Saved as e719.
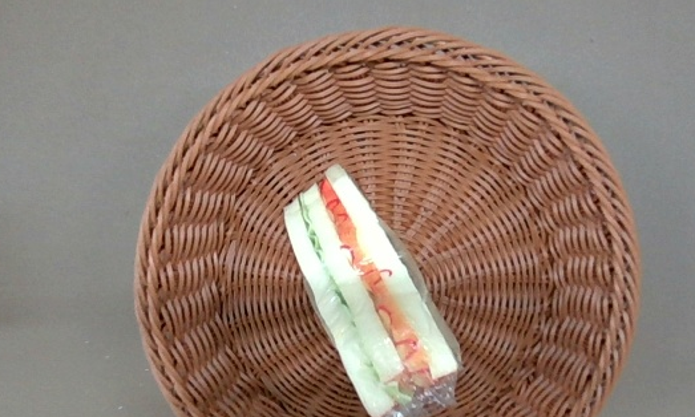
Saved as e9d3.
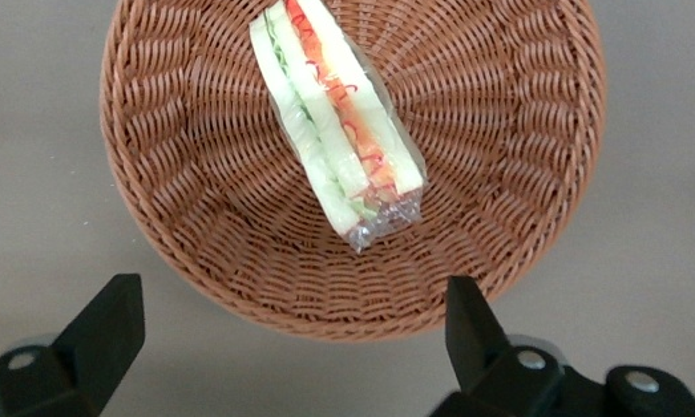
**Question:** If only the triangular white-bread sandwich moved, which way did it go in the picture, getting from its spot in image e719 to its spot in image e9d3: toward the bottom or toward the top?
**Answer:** Toward the top

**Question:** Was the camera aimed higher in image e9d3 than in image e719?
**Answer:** No

